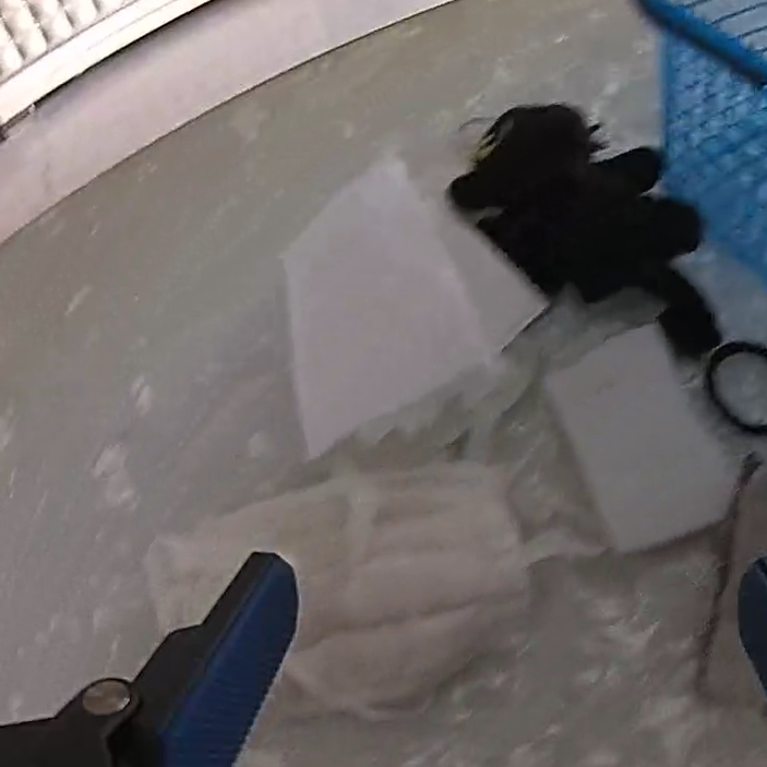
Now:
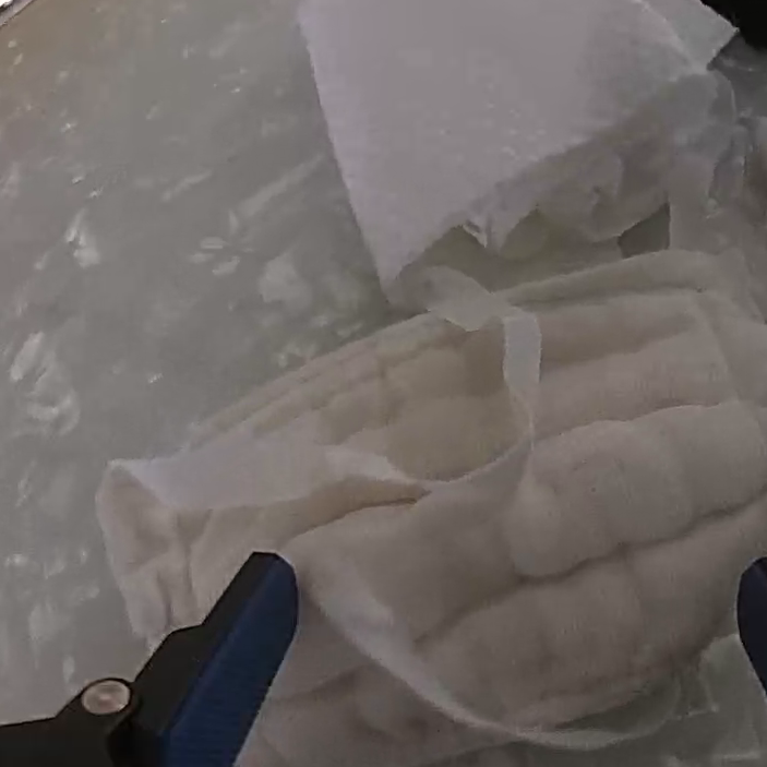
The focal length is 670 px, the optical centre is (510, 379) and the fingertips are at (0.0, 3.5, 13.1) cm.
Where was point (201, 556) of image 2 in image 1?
[200, 592]
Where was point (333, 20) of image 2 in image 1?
[301, 276]
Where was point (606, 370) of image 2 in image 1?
[407, 526]
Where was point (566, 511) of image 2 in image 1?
[368, 596]
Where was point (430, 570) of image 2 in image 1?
[309, 614]
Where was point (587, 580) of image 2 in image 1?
[380, 631]
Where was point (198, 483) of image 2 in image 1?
[203, 554]
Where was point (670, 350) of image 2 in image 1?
[441, 520]
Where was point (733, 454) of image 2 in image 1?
[458, 580]
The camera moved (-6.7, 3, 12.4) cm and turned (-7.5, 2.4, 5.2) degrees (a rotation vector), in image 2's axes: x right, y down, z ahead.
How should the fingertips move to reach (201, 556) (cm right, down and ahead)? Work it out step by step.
Same point in image 1: (200, 592)
Lens distortion: too large to triangulate
Depth ≈ 12.7 cm
Right of the camera ≈ -6.5 cm
Down from the camera ≈ 3.8 cm
Offset = (right, down, depth) - fingertips = (-6.5, 3.8, 12.7) - (0.0, 3.5, 13.1) = (-6.5, 0.3, -0.4) cm
Is that point where the fingertips would close? no
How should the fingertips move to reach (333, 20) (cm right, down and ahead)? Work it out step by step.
Same point in image 1: (301, 276)
Lens distortion: too large to triangulate
Depth ≈ 17.5 cm
Right of the camera ≈ -5.3 cm
Down from the camera ≈ -10.8 cm
Offset = (right, down, depth) - fingertips = (-5.3, -10.8, 17.5) - (0.0, 3.5, 13.1) = (-5.3, -14.3, 4.4) cm
Is that point where the fingertips would close? no
